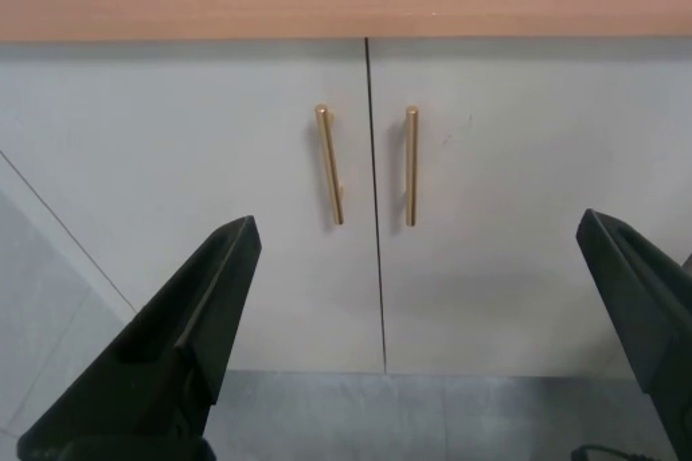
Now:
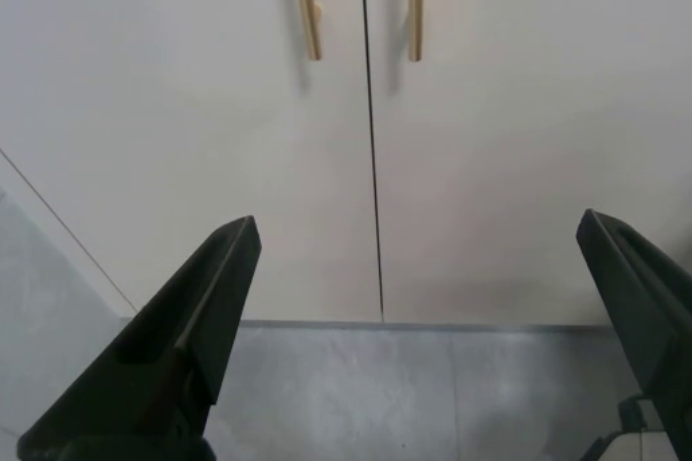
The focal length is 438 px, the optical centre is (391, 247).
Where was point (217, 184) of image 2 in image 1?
[258, 285]
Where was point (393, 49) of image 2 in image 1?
[396, 213]
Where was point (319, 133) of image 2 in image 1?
[340, 257]
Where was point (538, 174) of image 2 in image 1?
[507, 282]
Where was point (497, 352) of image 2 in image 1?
[482, 394]
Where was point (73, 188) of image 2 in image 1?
[145, 285]
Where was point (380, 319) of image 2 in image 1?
[383, 370]
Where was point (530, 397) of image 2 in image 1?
[508, 434]
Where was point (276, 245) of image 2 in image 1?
[301, 322]
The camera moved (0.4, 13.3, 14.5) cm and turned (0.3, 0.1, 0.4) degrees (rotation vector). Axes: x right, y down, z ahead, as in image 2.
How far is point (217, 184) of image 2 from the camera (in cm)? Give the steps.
Match in image 1: (258, 285)
Lens distortion: small
Without the rotation = (258, 285) rotated by (-0.3, -0.1, -0.4) degrees = (257, 288)
Shift in y = 288 − 184 = 104 px
Pixels from centre = 288 − 247 = 41 px
Depth = (focal length × move down − pixels from centre × move ahead) ÷ shift = (438 × 13.3 − 41 × 14.5) ÷ 104 = (5825.4 − 594.5) ÷ 104 = 5230.9 ÷ 104 = 50.3 cm
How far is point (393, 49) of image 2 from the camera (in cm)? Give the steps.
Match in image 1: (396, 213)
Lens distortion: small
Without the rotation = (396, 213) rotated by (-0.3, -0.1, -0.4) degrees = (395, 215)
Shift in y = 215 − 49 = 166 px
Pixels from centre = 215 − 247 = -32 px
Depth = (focal length × move down − pixels from centre × move ahead) ÷ shift = (438 × 13.3 − (-32) × 14.5) ÷ 166 = (5825.4 − (-464)) ÷ 166 = 6289.4 ÷ 166 = 37.9 cm
